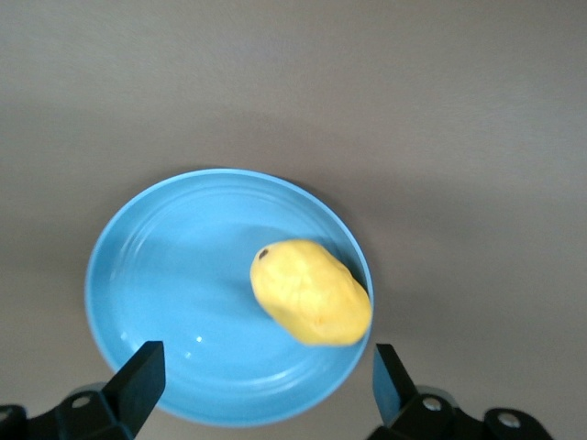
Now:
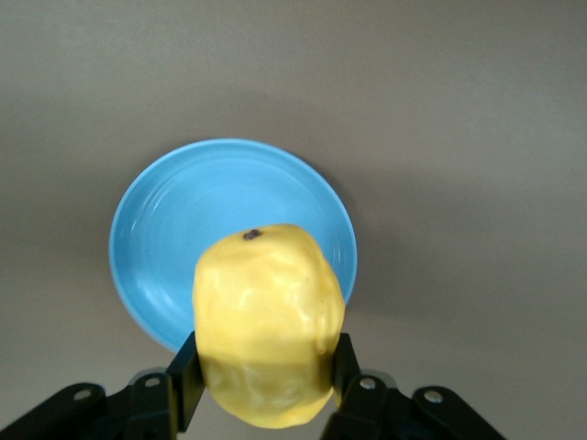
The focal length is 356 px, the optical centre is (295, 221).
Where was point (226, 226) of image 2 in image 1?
[220, 262]
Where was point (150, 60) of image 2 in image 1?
[135, 77]
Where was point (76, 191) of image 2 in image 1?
[52, 222]
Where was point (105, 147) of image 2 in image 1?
[84, 173]
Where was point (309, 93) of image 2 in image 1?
[315, 113]
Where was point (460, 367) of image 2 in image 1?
hidden
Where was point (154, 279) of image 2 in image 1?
[140, 319]
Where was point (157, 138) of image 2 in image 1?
[142, 164]
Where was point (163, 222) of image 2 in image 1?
[150, 257]
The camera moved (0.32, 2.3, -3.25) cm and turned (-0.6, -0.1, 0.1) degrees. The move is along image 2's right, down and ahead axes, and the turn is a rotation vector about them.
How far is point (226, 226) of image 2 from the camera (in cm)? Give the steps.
Same point in image 1: (220, 262)
Lens distortion: small
Corrected for the turn = (220, 262) rotated by (0.6, 0.1, -0.1) degrees = (221, 258)
Disparity in y = 258 - 226 = 32 px
Pixels from centre = 258 - 221 = 37 px
Depth = (focal length * move down - pixels from centre * move ahead) / disparity = (356 * 2.3 - 37 * (-3.25)) / 32 = (818.8 - (-120.25)) / 32 = 939.05 / 32 = 29.3 cm
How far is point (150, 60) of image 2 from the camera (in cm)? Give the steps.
Same point in image 1: (135, 77)
Lens distortion: small
Corrected for the turn = (135, 77) rotated by (0.6, 0.1, -0.1) degrees = (135, 73)
Disparity in x = 135 - 150 = -15 px
Pixels from centre = 135 - 295 = -160 px
Depth = (focal length * move right - pixels from centre * move ahead) / disparity = (356 * 0.32 - (-160) * (-3.25)) / (-15) = (113.92 - 520) / (-15) = -406.08 / (-15) = 27.1 cm
